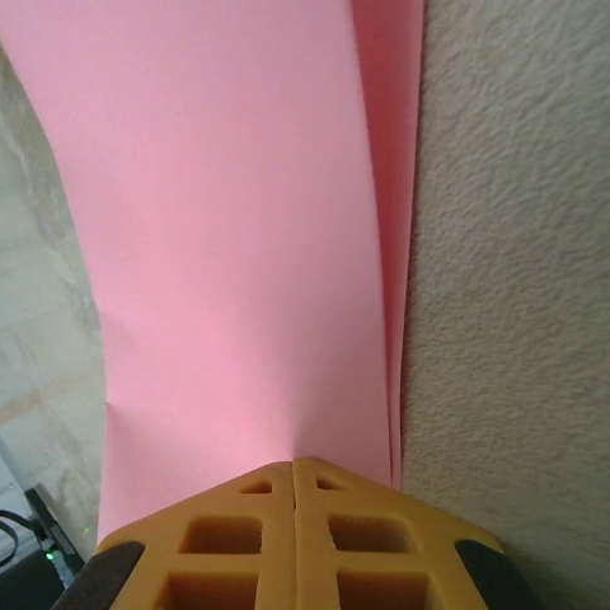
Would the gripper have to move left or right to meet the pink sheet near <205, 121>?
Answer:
Left, I think.
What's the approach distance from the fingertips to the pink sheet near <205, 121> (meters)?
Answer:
Estimated 0.007 meters.
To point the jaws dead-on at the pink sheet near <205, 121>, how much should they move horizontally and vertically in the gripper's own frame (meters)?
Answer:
It's 0.014 meters left and 0.063 meters up.
